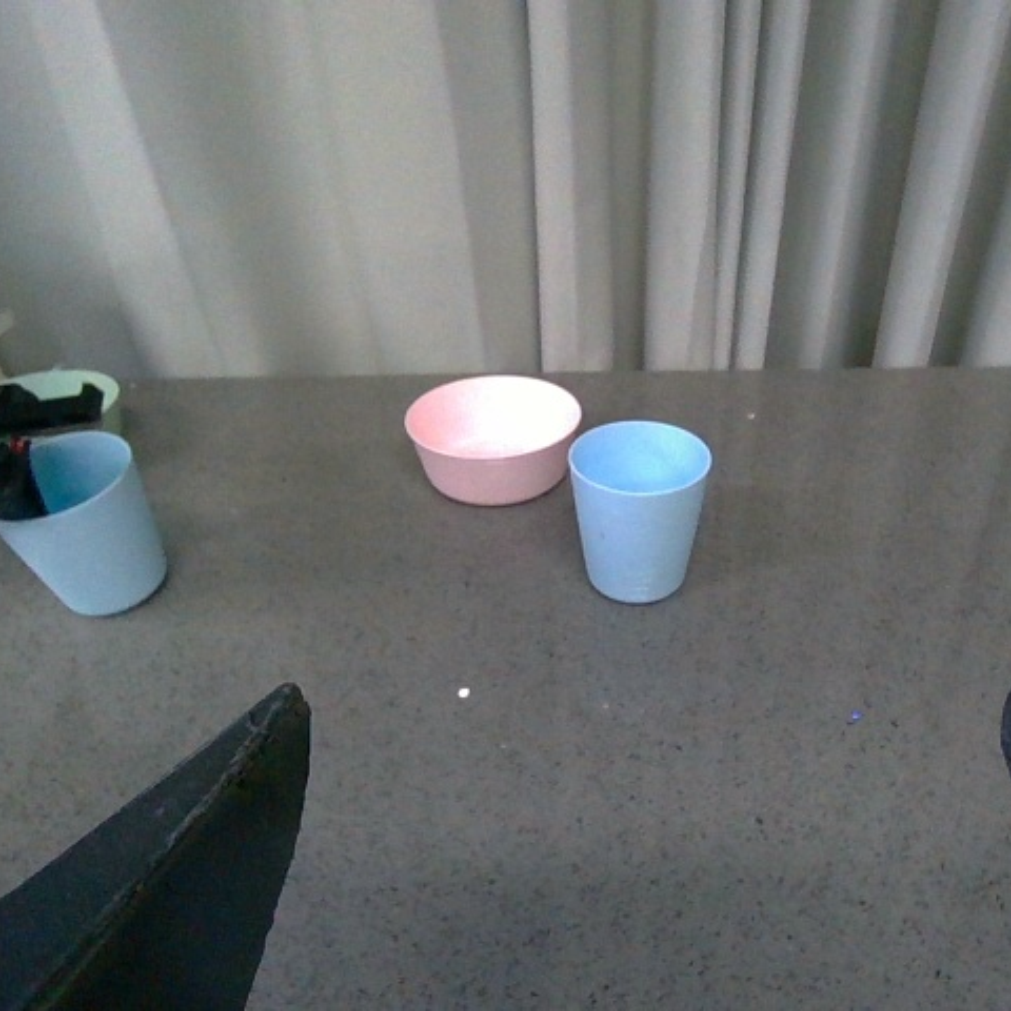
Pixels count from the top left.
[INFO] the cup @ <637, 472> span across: 6.4 centimetres
